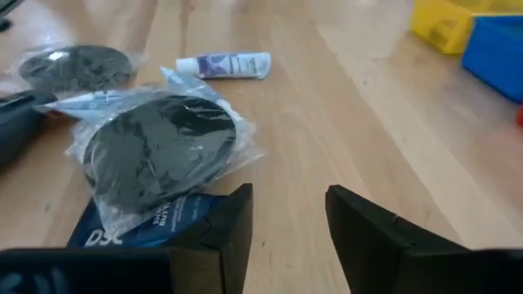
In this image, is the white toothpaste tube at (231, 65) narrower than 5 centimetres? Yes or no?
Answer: Yes
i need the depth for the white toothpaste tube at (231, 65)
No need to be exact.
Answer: Approx. 27 centimetres
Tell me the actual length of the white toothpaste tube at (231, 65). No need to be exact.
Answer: Approx. 10 centimetres
